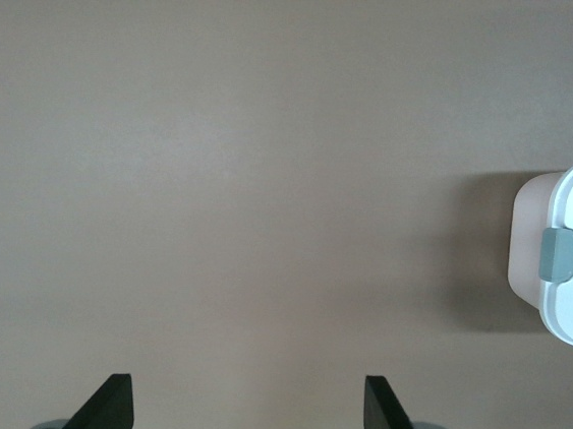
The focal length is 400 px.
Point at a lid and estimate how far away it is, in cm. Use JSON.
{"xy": [567, 266], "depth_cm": 46.4}
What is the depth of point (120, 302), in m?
0.67
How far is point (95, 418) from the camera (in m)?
0.12
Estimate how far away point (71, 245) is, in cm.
65.7
